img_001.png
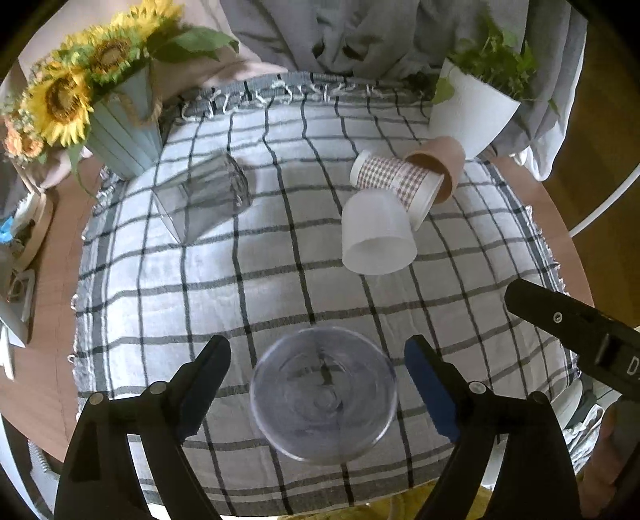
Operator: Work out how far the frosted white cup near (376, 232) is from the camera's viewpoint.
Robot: About 19.6 centimeters from the camera.
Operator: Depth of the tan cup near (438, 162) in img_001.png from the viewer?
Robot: Roughly 24.7 centimeters.
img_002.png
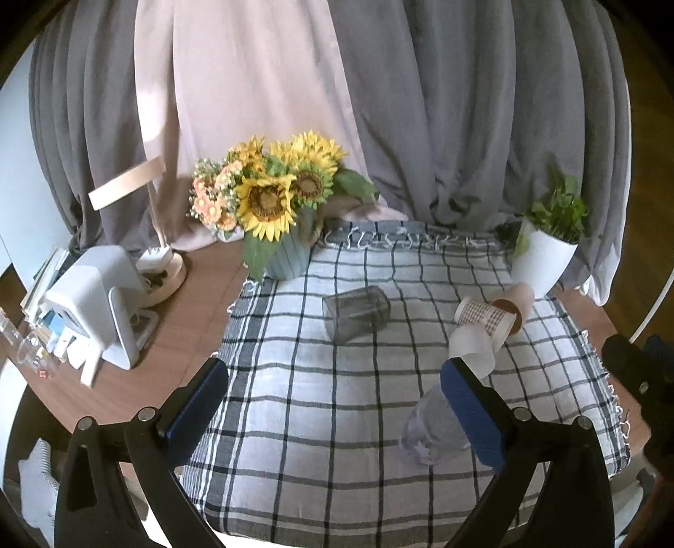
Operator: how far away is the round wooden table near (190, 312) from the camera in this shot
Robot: Maybe 45.0 centimeters.
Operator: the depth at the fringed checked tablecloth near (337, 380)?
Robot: Estimated at 34.6 centimeters.
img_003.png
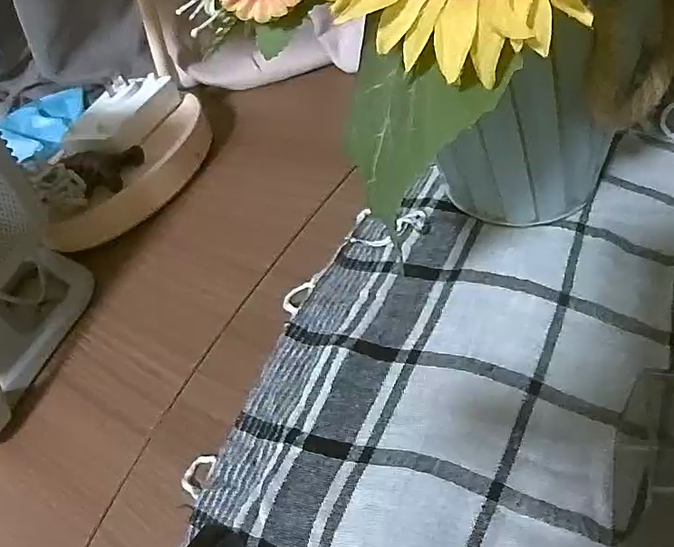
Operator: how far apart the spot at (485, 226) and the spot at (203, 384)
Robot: Around 17.8 centimeters.
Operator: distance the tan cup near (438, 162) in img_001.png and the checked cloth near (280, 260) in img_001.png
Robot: Close to 21.5 centimeters.
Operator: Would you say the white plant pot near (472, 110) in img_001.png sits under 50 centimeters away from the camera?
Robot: Yes
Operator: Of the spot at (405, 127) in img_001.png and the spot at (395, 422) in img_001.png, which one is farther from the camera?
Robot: Probably the spot at (405, 127) in img_001.png.
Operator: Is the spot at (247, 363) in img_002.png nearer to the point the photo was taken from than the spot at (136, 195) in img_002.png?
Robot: Yes
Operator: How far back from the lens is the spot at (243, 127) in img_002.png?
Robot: Approximately 45.2 centimeters.
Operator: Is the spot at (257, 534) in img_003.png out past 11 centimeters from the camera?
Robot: Yes
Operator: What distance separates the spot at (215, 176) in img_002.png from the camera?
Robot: Maybe 33.0 centimeters.
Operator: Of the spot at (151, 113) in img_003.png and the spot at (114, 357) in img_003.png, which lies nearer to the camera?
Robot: The nearer one is the spot at (114, 357) in img_003.png.
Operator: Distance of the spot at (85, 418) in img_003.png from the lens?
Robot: It's about 30.8 centimeters away.
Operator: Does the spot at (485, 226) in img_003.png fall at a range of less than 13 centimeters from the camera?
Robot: No
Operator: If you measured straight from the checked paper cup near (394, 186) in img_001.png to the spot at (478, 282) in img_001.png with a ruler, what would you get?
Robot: It's about 16.0 centimeters.
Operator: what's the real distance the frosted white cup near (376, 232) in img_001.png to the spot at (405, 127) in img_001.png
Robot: About 31.4 centimeters apart.
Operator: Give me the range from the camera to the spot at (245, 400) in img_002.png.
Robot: Roughly 31.9 centimeters from the viewpoint.
